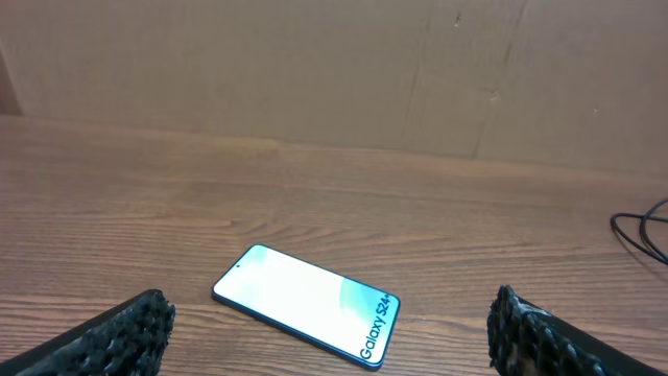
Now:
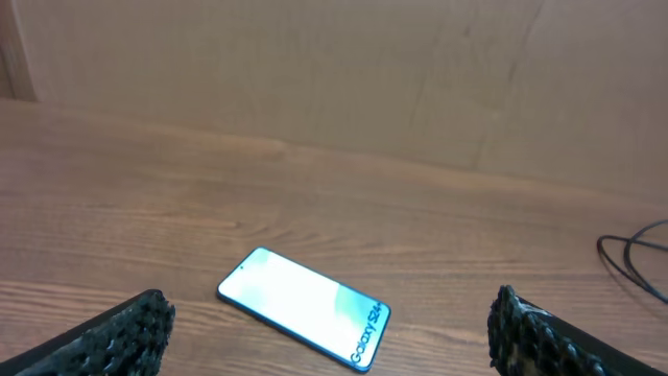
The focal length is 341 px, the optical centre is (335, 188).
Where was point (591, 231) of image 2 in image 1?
[603, 210]
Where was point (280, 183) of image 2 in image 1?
[276, 180]
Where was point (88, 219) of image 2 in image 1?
[73, 227]
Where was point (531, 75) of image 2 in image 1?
[528, 55]
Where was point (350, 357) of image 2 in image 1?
[359, 353]
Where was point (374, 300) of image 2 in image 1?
[381, 292]
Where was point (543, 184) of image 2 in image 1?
[547, 167]
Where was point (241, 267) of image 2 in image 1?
[237, 266]
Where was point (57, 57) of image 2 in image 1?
[40, 67]
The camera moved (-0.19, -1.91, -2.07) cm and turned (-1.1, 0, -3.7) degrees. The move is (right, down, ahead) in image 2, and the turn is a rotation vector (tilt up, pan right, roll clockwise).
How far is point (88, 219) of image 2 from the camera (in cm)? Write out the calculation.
In image 1: (73, 227)
Lens distortion: small
Corrected for the turn = (73, 227) rotated by (1.1, 0, 3.7) degrees = (72, 203)
Parallax in x = 72 − 88 = -16 px
Pixels from centre = 72 − 335 = -263 px
Depth = (focal length × move right − pixels from centre × move ahead) ÷ parallax = (341 × (-0.19) − (-263) × (-2.07)) ÷ (-16) = (-64.79 − 544.41) ÷ (-16) = -609.2 ÷ (-16) = 38.1 cm
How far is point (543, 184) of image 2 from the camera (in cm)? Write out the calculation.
In image 1: (547, 167)
Lens distortion: small
Corrected for the turn = (547, 167) rotated by (1.1, 0, 3.7) degrees = (548, 174)
Parallax in y = 174 − 184 = -10 px
Pixels from centre = 174 − 188 = -14 px
Depth = (focal length × move down − pixels from centre × move ahead) ÷ parallax = (341 × (-1.91) − (-14) × (-2.07)) ÷ (-10) = (-651.31 − 28.98) ÷ (-10) = -680.29 ÷ (-10) = 68.0 cm
